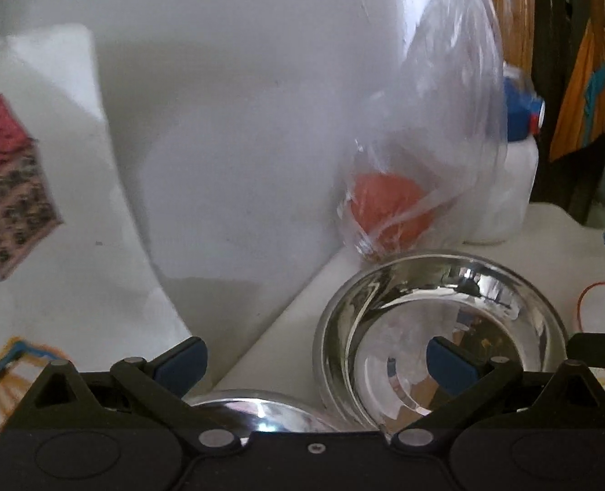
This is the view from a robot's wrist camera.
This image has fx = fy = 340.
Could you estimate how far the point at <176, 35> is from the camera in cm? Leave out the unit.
13.0
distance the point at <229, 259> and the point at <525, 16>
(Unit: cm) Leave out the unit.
37.5
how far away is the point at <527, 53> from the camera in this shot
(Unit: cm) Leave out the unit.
26.4
